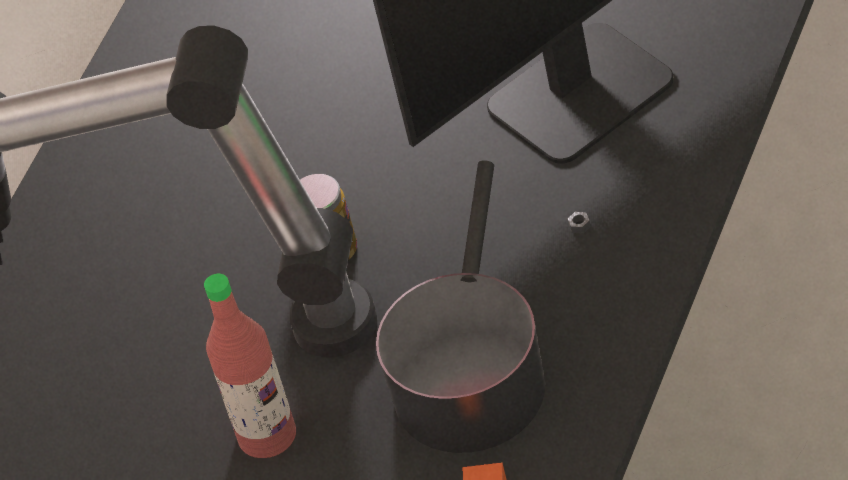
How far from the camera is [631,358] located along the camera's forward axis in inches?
159.19

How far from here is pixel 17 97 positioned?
3.919 meters

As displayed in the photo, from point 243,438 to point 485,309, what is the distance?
34.9 centimetres

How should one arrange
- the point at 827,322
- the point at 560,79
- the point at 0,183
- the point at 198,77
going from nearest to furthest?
the point at 198,77
the point at 0,183
the point at 560,79
the point at 827,322

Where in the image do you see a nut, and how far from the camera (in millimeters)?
[579, 218], 4204 millimeters

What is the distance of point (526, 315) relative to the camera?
4.004 m

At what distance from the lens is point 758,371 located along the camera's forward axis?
5.187m

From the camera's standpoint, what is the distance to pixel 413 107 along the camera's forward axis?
4.128 metres

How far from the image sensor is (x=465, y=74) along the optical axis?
13.656 feet

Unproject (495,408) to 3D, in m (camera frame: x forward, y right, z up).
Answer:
(3.935, 0.088, -0.208)

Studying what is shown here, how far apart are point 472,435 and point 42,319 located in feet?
2.143

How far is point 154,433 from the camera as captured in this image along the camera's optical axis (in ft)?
13.431

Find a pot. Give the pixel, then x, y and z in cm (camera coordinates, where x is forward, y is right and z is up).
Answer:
[463, 351], at (409.1, 5.1, -14.3)

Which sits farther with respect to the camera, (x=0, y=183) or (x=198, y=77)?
(x=0, y=183)

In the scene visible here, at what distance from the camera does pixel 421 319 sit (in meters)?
4.069

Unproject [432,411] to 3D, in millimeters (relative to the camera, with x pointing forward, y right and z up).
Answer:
(3932, 10, -211)

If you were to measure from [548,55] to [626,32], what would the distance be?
17.3 cm

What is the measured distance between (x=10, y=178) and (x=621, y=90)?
174.8 centimetres

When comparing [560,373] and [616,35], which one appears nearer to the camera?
[560,373]
